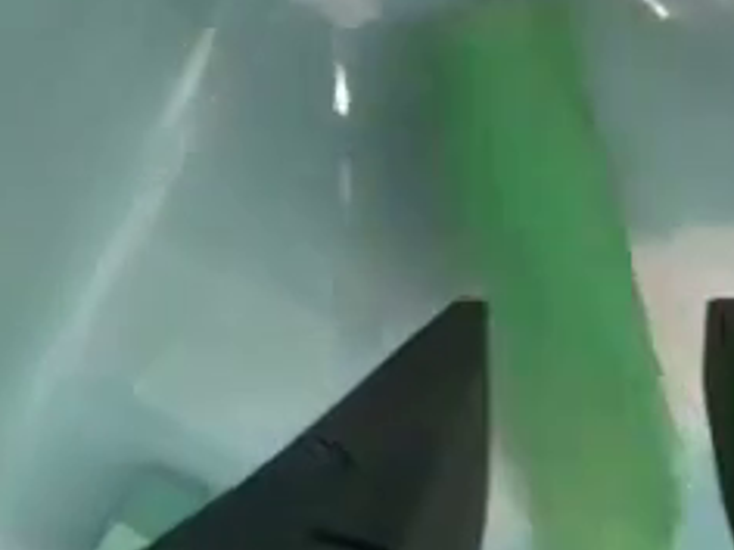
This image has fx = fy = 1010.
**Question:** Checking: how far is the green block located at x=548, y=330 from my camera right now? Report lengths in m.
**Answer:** 0.137 m

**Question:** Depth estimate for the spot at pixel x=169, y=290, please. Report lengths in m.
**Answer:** 0.155 m

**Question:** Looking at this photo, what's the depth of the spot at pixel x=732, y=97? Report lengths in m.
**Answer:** 0.136 m

